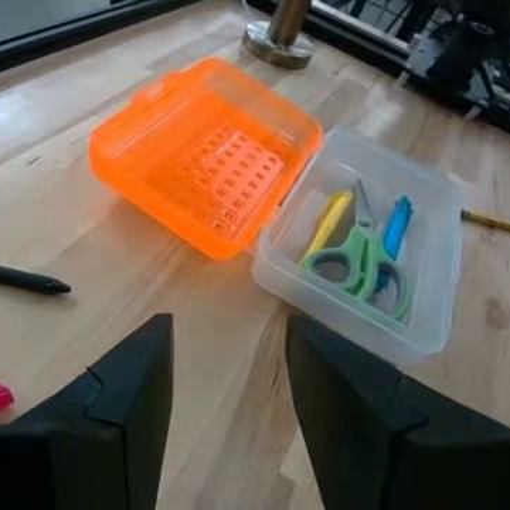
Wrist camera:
If the orange lid at (208, 143) is pushed straight away from the blue pen at (397, 225), which way does the orange lid at (208, 143) slide in the image, right or left? left
Turn the picture a quarter turn counterclockwise: would the orange lid at (208, 143) be above or below the blue pen at (397, 225)? below
If someone viewed this photo upside down, would the orange lid at (208, 143) look lower than the green-handled scissors at (363, 255) to them? yes
